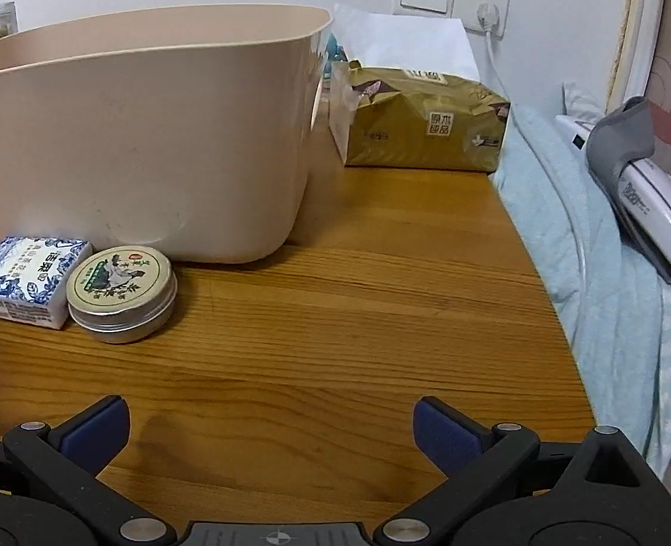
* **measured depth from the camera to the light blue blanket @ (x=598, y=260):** 13.9 in
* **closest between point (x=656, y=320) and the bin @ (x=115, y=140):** the bin @ (x=115, y=140)
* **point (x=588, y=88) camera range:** 24.5 in
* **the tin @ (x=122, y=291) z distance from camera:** 7.2 in
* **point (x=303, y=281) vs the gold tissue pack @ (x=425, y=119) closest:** point (x=303, y=281)
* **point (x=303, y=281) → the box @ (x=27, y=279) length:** 5.6 in
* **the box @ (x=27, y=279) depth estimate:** 7.0 in
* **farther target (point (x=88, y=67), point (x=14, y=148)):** point (x=14, y=148)
